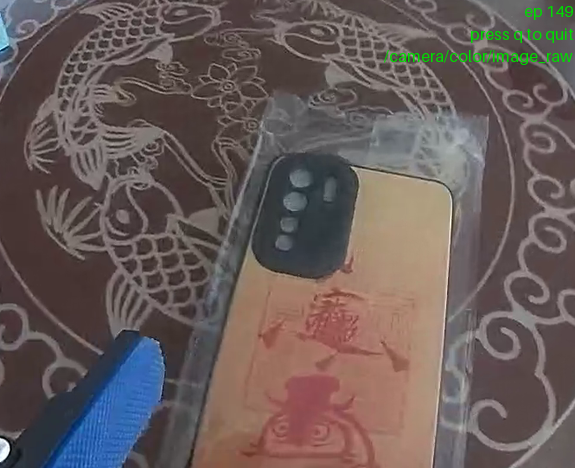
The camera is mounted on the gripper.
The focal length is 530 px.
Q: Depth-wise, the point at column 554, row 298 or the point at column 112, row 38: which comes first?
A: The point at column 554, row 298
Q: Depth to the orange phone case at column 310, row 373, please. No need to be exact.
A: Approximately 0.19 m
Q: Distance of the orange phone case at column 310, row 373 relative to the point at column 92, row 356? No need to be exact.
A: Approximately 0.09 m
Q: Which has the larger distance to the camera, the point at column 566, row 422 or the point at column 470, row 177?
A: The point at column 470, row 177
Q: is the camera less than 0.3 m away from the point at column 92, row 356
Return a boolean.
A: True
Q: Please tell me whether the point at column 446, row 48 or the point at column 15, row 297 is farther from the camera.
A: The point at column 446, row 48
